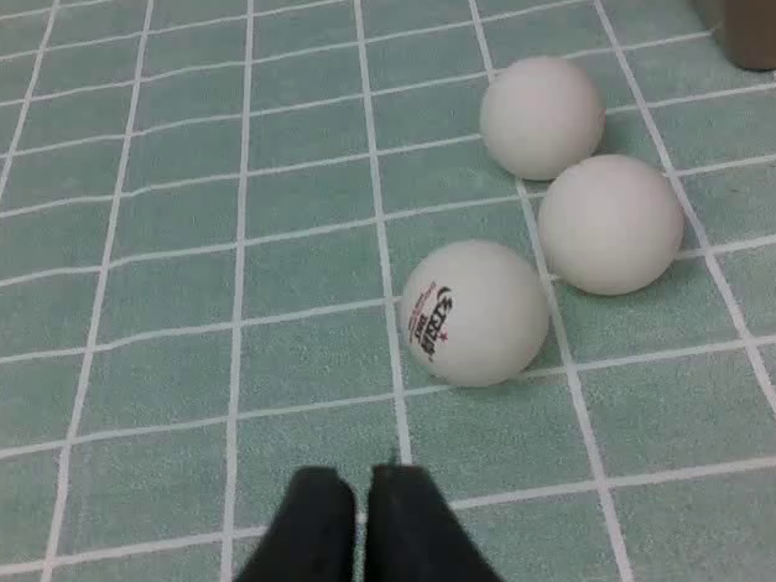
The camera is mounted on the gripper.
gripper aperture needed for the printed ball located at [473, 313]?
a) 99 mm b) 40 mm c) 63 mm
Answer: b
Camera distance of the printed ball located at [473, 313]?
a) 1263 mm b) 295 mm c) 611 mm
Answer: b
